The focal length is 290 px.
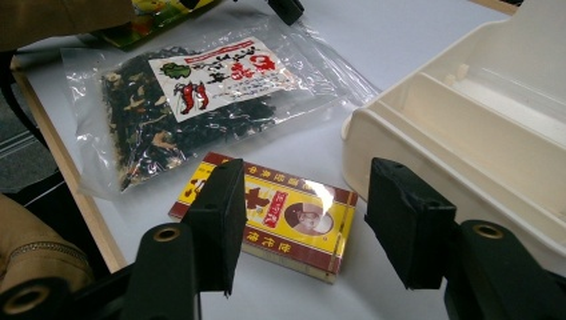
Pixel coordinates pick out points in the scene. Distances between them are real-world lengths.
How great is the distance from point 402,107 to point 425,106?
0.02m

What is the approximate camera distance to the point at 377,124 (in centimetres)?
15.3

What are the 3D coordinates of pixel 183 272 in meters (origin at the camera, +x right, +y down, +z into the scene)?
(-0.019, 0.022, 0.055)

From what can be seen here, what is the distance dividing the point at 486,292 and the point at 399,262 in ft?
0.09

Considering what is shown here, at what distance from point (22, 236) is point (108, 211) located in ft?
0.29

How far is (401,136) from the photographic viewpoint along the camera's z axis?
0.471 ft

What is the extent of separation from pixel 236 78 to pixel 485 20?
33.0 centimetres

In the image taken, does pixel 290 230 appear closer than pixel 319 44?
Yes

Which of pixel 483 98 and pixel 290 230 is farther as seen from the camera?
pixel 483 98

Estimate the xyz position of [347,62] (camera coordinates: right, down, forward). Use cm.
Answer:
(7.4, -11.1, 32.9)

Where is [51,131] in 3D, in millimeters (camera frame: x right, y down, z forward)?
(-236, -29, 293)

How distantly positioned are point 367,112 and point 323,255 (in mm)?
90

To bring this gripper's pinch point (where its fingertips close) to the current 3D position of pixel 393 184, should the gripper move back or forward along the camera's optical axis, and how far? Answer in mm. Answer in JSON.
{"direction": "back", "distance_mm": 30}

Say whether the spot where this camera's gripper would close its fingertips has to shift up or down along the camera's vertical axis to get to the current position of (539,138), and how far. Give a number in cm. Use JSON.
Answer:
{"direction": "up", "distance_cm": 2.0}

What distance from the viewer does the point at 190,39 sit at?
36.4cm

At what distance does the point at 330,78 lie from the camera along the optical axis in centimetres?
31.3

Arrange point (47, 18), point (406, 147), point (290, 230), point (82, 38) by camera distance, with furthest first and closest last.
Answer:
point (82, 38), point (47, 18), point (290, 230), point (406, 147)

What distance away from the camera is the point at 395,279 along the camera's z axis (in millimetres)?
192

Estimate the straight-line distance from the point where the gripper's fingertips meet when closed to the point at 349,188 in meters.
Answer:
0.13

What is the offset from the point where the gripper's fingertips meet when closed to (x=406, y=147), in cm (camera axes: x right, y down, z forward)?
(5.3, -1.3, 3.2)

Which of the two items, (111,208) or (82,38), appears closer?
(111,208)

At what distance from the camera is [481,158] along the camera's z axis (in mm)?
214

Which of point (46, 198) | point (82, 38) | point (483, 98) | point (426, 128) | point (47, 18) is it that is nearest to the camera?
point (426, 128)

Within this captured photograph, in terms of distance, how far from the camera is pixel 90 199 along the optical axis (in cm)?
23.8

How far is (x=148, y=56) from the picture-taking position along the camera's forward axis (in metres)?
0.31

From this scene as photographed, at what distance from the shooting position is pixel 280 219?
7.66 inches

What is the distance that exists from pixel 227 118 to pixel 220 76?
55mm
